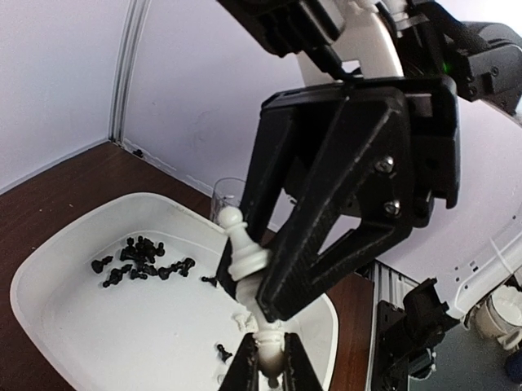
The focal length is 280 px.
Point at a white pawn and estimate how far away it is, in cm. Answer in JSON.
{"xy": [250, 258], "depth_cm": 8.6}
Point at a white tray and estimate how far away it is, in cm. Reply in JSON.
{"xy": [143, 336], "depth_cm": 29.3}
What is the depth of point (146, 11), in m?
0.478
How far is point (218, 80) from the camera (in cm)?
51.1
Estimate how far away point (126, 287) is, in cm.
33.5
